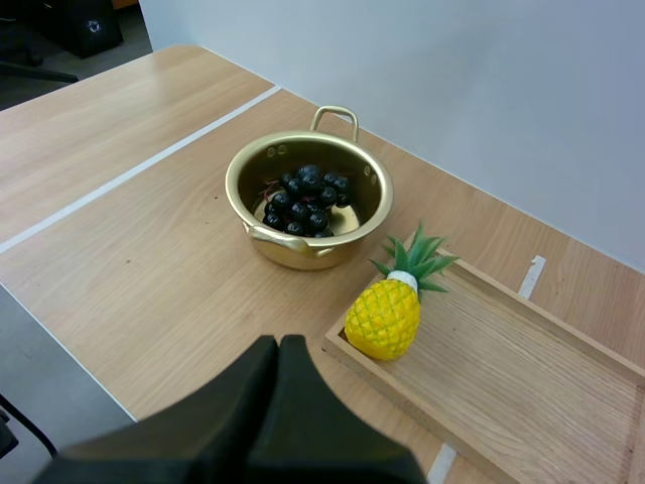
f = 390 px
What's the camera depth reading for point column 271, row 225?
Point column 271, row 225 sits about 389 mm away.
Taking depth into account, what's the distance between point column 20, row 138 and point column 200, row 403?
Close to 579 mm.
What's the distance to point column 20, row 138 from the camera position?
Looks like 491 mm.
Determine whether point column 200, row 403 is positioned at a distance of less than 200 mm from the camera. Answer yes or no.
yes
Which of point column 491, row 379 or point column 461, row 17 is the shorter distance from the camera?
Point column 491, row 379 is nearer.
Check: point column 71, row 256 nearer than 700 mm to camera? Answer yes or no.
yes
